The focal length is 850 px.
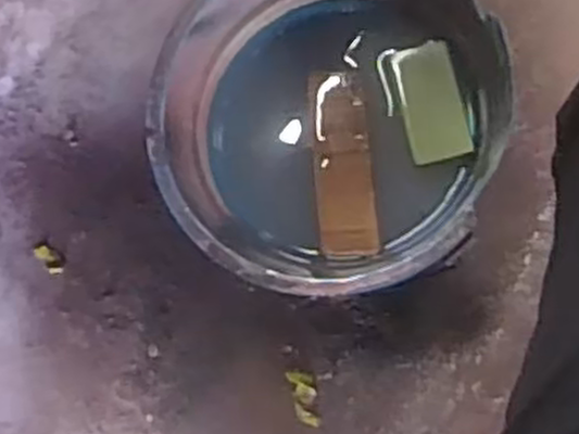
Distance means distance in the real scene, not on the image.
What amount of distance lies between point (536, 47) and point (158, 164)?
16.04 inches

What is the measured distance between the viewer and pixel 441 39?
26.96 inches

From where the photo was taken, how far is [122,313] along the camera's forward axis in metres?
0.85

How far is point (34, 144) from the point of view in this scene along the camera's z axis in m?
0.88

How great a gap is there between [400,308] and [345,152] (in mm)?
183

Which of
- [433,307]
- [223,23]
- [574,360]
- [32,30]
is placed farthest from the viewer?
[32,30]

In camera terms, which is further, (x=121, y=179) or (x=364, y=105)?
(x=121, y=179)

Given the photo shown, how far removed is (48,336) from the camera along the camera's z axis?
849 millimetres

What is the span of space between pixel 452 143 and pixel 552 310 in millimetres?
192

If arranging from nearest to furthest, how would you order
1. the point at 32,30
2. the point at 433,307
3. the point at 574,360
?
1. the point at 574,360
2. the point at 433,307
3. the point at 32,30

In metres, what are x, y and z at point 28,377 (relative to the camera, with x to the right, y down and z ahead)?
(-0.258, 0.158, 0.846)

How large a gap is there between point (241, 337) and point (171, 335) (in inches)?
2.76

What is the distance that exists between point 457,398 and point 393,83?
11.65 inches

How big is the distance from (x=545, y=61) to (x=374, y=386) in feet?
1.14

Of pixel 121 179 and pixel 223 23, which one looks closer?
pixel 223 23

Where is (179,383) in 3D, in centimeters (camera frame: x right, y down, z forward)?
(-10.6, 16.1, 83.1)

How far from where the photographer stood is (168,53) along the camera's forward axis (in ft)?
2.05

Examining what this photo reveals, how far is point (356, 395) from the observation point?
31.40 inches

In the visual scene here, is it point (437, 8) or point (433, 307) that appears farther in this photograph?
point (433, 307)

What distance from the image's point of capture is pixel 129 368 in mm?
835

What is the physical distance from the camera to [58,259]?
0.86m

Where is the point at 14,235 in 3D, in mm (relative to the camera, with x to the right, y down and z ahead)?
(-281, 19, 868)

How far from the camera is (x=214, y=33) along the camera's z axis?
2.158 feet
